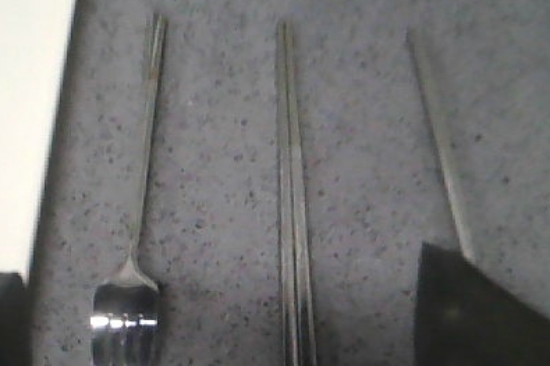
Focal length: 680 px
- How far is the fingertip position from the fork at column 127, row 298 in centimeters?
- Approximately 16 centimeters.
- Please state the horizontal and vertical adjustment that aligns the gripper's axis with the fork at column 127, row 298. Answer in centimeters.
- Left by 4 centimeters / down by 8 centimeters.
